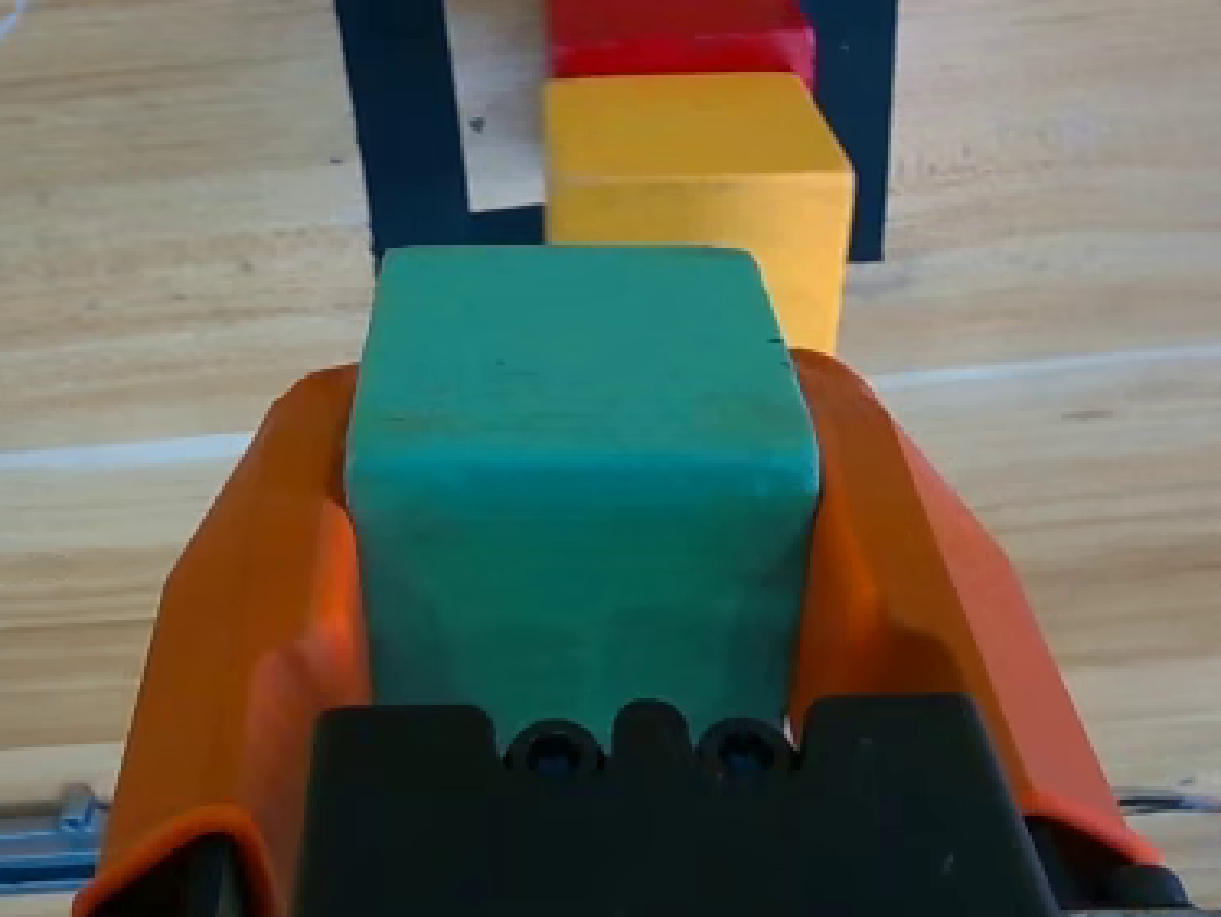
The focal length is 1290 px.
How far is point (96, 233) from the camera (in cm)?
25.6
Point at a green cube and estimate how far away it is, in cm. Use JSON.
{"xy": [576, 474], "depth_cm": 11.0}
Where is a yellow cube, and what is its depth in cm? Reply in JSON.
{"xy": [700, 197], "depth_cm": 16.6}
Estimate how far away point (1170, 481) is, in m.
0.286
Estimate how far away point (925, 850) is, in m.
0.070
